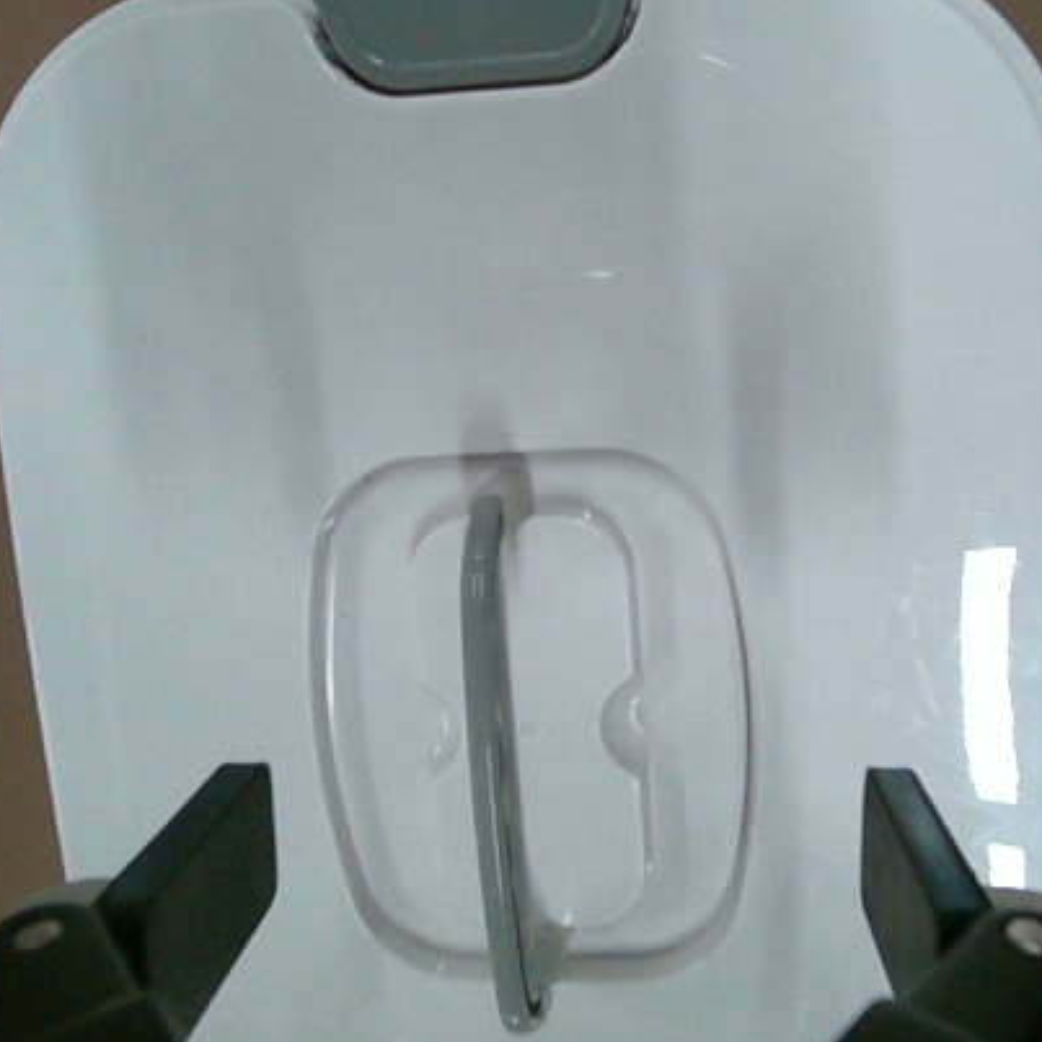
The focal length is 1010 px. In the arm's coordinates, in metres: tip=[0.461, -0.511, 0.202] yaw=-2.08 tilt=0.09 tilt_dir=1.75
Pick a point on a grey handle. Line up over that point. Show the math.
Grey handle: pixel (523, 937)
Going straight down, the gripper lands at: (602, 688)
Error right in the picture ≈ -0.017 m
Error up in the picture ≈ -0.048 m
Picture right, in the arm's axes = (cos(yaw), sin(yaw)) = (cos(-2.08), sin(-2.08)) = (-0.487, -0.873)
Picture up, in the arm's axes = (-sin(yaw), cos(yaw)) = (0.873, -0.487)
Move = error right × picture right + error up × picture up = -0.017 × (-0.487, -0.873) + (-0.048) × (0.873, -0.487) = (-0.034, 0.038) m
New position = tip + move = (0.461, -0.511) + (-0.034, 0.038) = (0.427, -0.473) m
Distance to move = √((-0.034)² + 0.038²) = 0.051 m
Lined up before moving (within 0.02 m)? 0.051 ≥ 0.02, so no
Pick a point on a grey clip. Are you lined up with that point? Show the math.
Grey clip: pixel (471, 6)
Going straight down, the gripper lands at: (602, 688)
Error right in the picture ≈ -0.022 m
Error up in the picture ≈ 0.141 m
Picture right, in the arm's axes = (cos(yaw), sin(yaw)) = (cos(-2.08), sin(-2.08)) = (-0.487, -0.873)
Picture up, in the arm's axes = (-sin(yaw), cos(yaw)) = (0.873, -0.487)
Move = error right × picture right + error up × picture up = -0.022 × (-0.487, -0.873) + 0.141 × (0.873, -0.487) = (0.134, -0.049) m
New position = tip + move = (0.461, -0.511) + (0.134, -0.049) = (0.595, -0.560) m
Distance to move = √(0.134² + (-0.049)²) = 0.143 m
Lined up (within 0.02 m)? 0.143 ≥ 0.02, so no
